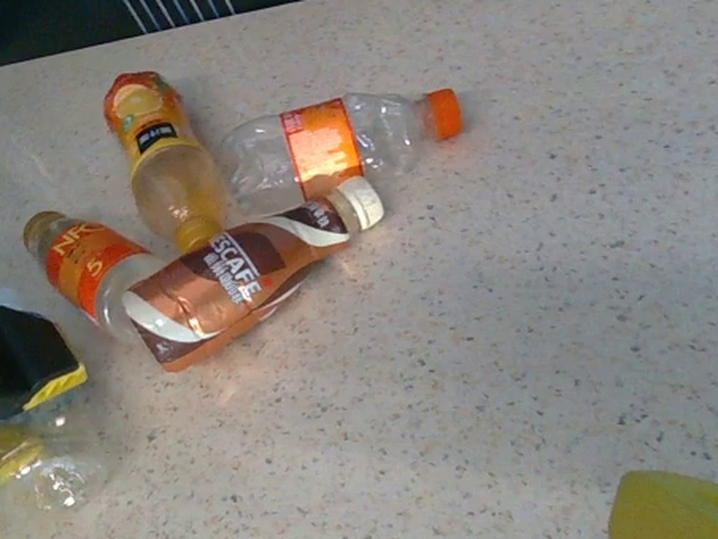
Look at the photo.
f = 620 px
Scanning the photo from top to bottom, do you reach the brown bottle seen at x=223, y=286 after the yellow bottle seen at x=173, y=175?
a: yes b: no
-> a
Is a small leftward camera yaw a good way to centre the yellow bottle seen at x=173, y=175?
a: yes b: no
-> a
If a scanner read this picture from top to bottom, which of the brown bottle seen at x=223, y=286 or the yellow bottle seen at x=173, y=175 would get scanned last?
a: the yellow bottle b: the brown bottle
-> b
